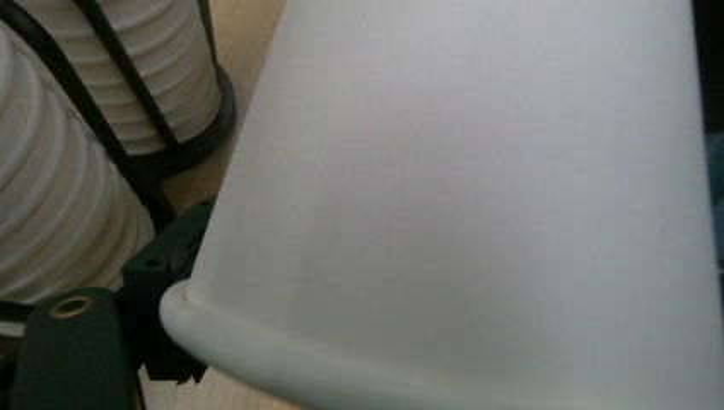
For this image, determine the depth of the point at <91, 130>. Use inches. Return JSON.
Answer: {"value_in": 5.9}
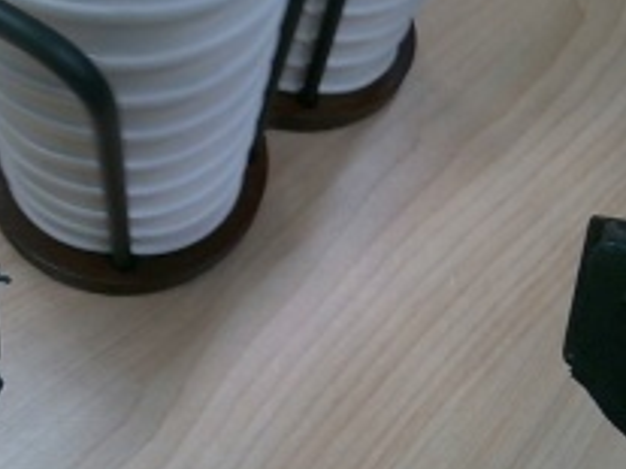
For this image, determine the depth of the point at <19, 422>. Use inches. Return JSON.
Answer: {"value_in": 7.8}
